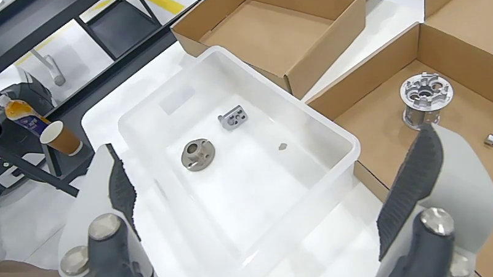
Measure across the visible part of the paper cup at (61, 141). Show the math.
Physical size ≈ 11.4 cm
Opposite edges: (46, 127), (74, 154)
Size in the image = √((74 − 46)² + (154 − 127)²) = 39 px
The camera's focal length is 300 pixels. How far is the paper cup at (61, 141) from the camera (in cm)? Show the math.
Depth = focal length × physical size / size in the image = 300 × 11.4 / 39 = 87.7 cm
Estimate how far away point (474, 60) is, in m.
0.378
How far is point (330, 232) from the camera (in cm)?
34.5
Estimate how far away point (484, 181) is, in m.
0.077
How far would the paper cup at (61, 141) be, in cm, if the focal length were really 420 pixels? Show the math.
Depth = focal length × physical size / size in the image = 420 × 11.4 / 39 = 122.8 cm
